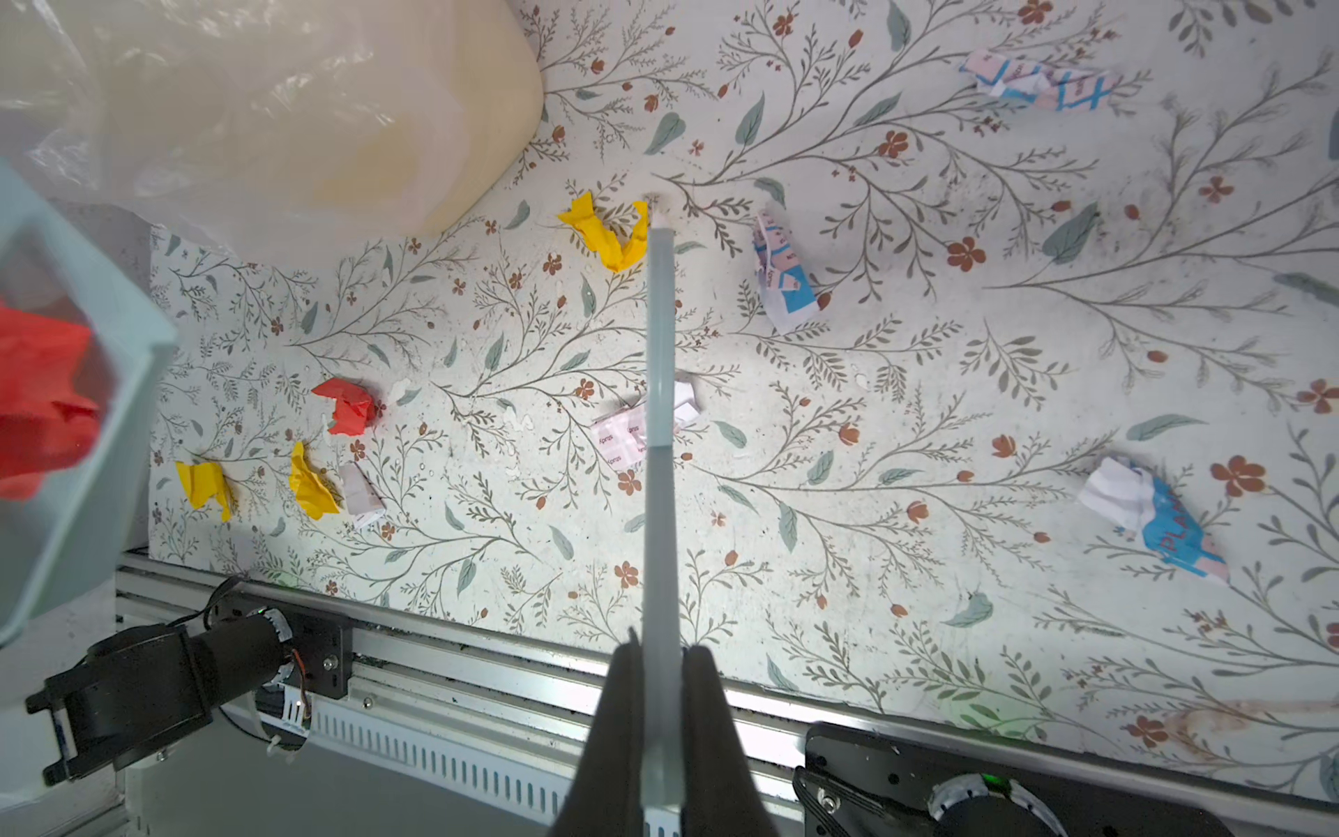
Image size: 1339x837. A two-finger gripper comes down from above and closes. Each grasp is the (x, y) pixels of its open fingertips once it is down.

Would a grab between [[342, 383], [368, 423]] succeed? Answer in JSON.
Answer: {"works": false, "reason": "too_narrow"}

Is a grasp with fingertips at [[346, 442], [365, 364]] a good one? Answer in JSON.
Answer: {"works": true}

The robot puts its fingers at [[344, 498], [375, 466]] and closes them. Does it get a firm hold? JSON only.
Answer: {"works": true}

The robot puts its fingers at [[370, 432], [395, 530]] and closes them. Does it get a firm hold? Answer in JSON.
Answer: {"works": false, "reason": "misses"}

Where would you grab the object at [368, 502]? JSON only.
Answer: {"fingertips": [[345, 446], [369, 542]]}

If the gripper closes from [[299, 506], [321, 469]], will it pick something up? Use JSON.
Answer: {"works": true}

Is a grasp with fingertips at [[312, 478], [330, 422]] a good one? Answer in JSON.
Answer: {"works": false, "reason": "finger_hits_object"}

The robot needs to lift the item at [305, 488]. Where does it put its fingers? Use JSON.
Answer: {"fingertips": [[303, 521], [321, 467]]}

